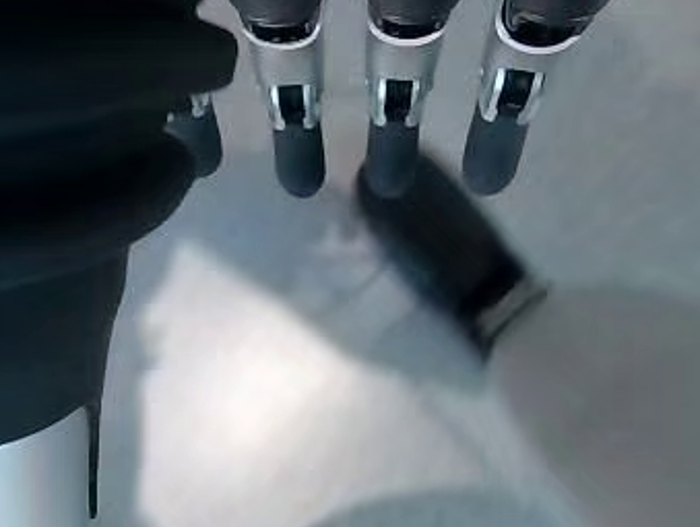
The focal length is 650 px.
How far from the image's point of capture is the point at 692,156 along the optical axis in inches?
21.52

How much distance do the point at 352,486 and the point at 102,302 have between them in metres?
0.443

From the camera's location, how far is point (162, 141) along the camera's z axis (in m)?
0.078

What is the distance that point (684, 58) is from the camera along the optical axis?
547 mm

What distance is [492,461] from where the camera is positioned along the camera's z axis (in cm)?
53.2

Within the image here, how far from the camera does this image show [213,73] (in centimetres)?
7.5

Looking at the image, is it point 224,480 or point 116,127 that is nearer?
point 116,127

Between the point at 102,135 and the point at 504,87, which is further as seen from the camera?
the point at 504,87

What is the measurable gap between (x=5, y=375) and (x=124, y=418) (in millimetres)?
422

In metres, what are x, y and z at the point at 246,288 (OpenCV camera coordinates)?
(-0.083, 0.020, 0.518)

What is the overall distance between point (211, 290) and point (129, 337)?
0.076 m

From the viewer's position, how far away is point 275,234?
52.3cm

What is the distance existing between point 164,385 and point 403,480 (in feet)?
0.691

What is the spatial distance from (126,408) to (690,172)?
1.598ft

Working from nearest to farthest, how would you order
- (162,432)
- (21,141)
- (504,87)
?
(21,141), (504,87), (162,432)

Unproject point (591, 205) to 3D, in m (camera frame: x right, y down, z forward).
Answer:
(0.192, -0.045, 0.542)

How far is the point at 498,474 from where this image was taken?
0.532 meters

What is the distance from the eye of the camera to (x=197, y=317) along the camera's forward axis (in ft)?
1.682

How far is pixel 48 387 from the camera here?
0.120 meters

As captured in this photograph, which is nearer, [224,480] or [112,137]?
[112,137]

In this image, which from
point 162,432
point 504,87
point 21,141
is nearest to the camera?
point 21,141

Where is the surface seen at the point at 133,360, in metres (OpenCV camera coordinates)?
(-0.173, 0.077, 0.506)
